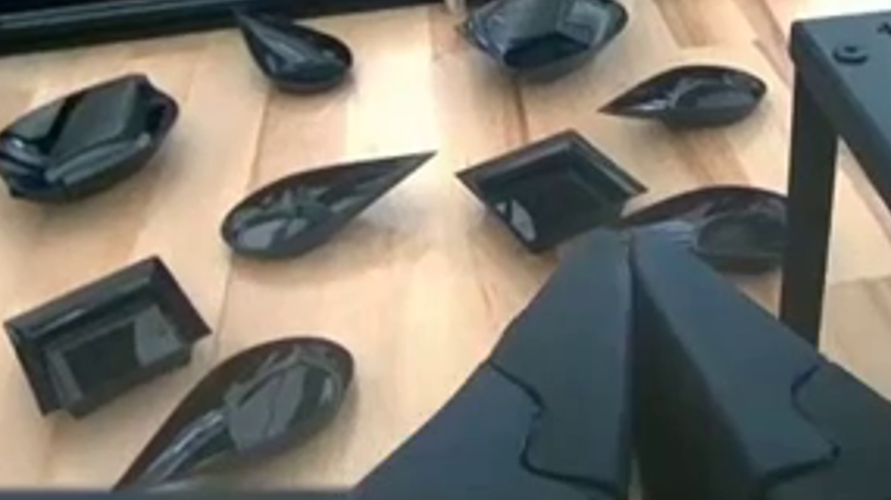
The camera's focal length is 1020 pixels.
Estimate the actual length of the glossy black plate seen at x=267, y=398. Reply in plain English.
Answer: The physical length of the glossy black plate seen at x=267, y=398 comes to roughly 2.7 inches.
